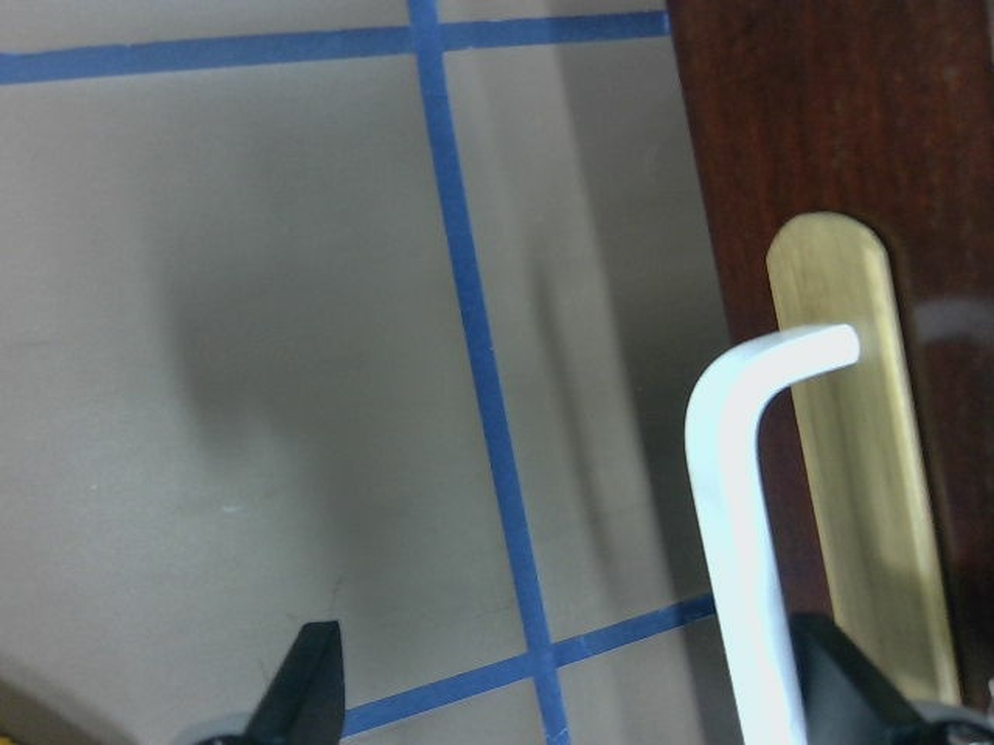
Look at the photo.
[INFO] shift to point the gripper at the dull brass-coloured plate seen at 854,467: right: 6cm; up: 4cm
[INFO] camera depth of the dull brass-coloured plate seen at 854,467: 15cm
